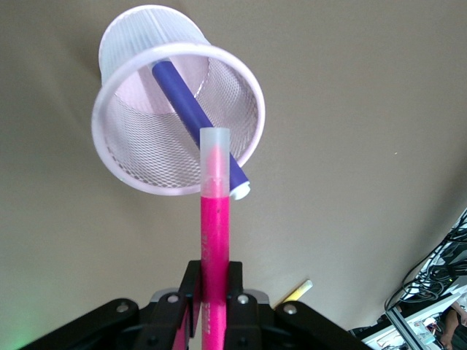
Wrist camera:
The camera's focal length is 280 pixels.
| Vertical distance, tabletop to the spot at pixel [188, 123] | 79 millimeters |
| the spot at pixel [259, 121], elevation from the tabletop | 98 millimeters |
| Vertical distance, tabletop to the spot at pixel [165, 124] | 26 millimeters |
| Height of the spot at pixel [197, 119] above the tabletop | 81 millimeters |
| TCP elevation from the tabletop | 145 millimeters |
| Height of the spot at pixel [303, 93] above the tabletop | 0 millimeters |
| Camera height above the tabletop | 224 millimeters |
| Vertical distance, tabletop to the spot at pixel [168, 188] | 100 millimeters |
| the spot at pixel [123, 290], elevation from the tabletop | 0 millimeters |
